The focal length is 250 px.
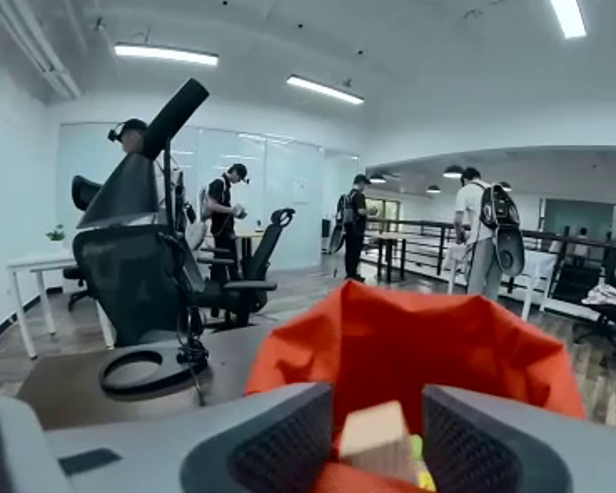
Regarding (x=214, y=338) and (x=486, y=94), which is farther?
(x=486, y=94)

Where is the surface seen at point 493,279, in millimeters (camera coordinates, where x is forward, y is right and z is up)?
(1769, 1590, -280)

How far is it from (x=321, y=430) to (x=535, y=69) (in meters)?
4.243

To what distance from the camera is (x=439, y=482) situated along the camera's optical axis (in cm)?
6.3

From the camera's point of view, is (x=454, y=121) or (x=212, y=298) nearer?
(x=212, y=298)

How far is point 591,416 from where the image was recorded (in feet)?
2.018

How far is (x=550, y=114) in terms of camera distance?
2.048 m

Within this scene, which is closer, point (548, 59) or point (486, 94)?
point (548, 59)

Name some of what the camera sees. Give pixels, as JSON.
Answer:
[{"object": "pale wooden toy block", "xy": [378, 442]}]

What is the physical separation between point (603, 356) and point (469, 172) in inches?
82.62

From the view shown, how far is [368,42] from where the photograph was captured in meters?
3.136

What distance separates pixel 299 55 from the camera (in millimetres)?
3648

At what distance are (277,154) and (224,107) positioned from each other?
121.1cm

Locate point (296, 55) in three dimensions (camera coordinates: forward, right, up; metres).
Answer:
(3.665, -0.341, 3.073)

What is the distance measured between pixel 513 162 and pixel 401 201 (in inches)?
97.20

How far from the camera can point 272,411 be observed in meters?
0.071

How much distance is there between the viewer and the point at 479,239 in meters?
1.796

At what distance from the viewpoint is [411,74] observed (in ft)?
12.014
